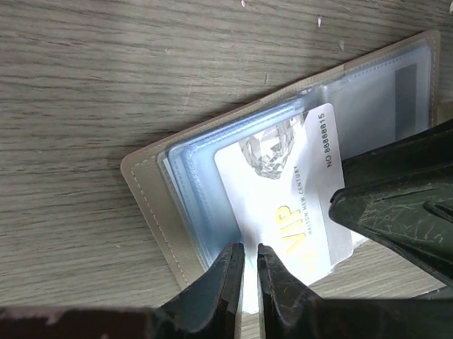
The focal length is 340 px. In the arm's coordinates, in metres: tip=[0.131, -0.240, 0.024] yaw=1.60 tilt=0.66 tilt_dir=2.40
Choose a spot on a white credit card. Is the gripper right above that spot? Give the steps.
White credit card: pixel (282, 174)
Going straight down, the gripper lands at: (234, 240)
Offset right in the image ~ 0.017 m
Offset up in the image ~ 0.034 m
Image right, in the arm's axes = (cos(yaw), sin(yaw)) = (cos(1.60), sin(1.60)) = (-0.029, 1.000)
Image up, in the arm's axes = (-sin(yaw), cos(yaw)) = (-1.000, -0.029)
Move = offset right * image right + offset up * image up = 0.017 * (-0.029, 1.000) + 0.034 * (-1.000, -0.029) = (-0.034, 0.016) m
Target = tip + move = (0.131, -0.240) + (-0.034, 0.016) = (0.097, -0.224) m
Distance to move = sqrt((-0.034)**2 + 0.016**2) = 0.038 m
Lined up (within 0.02 m)? 0.038 >= 0.02, so no
